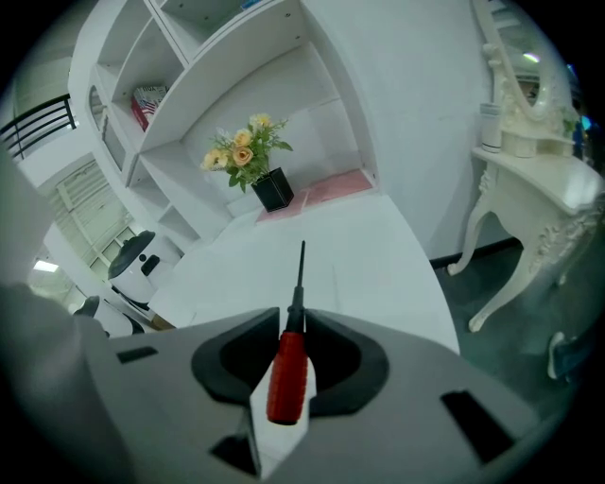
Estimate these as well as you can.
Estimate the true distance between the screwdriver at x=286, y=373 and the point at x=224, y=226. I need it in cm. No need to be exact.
75
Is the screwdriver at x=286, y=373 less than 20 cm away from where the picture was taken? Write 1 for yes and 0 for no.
1
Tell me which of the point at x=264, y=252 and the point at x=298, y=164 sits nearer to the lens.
point at x=264, y=252
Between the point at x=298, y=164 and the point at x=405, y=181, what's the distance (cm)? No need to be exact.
44
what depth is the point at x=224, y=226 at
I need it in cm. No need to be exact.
71
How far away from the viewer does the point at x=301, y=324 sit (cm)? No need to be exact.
11
